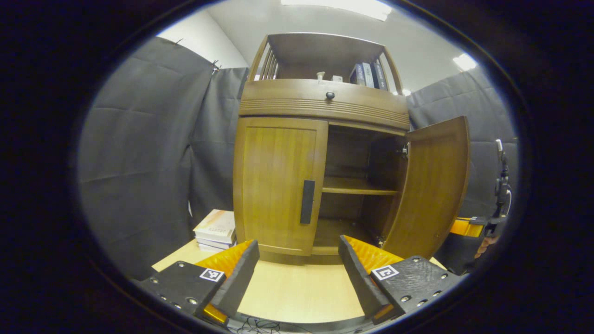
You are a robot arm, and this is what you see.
### How far does the camera sit from the double-door shoe cabinet @ (320, 104), in cm?
41.9 centimetres

### Would you say the spot at (284, 172) or the spot at (232, 63) is farther from the camera?
The spot at (232, 63)

### How far back from the lens is the spot at (229, 119), in cm?
90.1 centimetres

